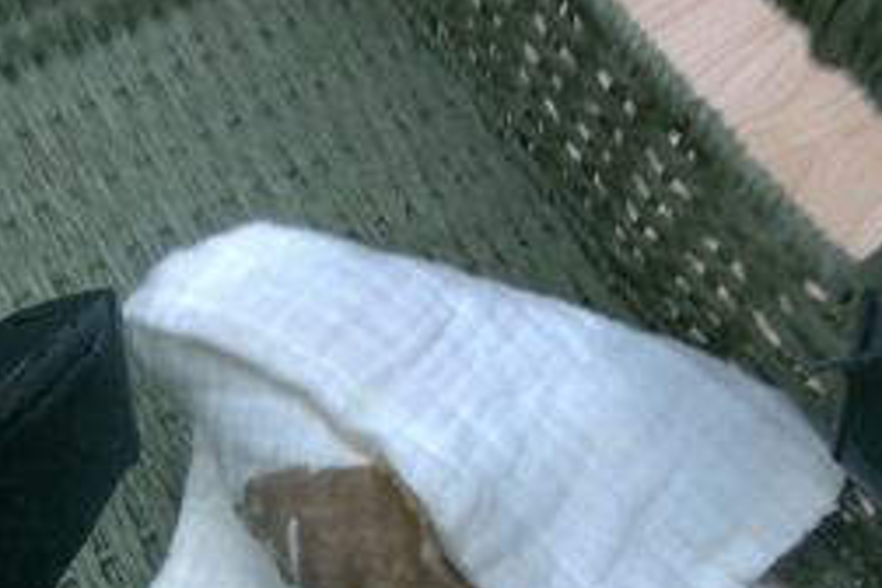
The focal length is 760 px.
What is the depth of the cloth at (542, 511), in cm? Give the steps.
True span ≈ 12.9 cm
Endpoints: (185, 485), (810, 531)
Span in pixels = √((810 − 185)² + (531 − 485)²) = 627 px
Distance = focal length × true span / span in pixels = 760 × 12.9 / 627 = 15.6 cm
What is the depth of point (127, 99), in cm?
22.7
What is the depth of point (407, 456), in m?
0.14
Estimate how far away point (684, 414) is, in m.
0.16
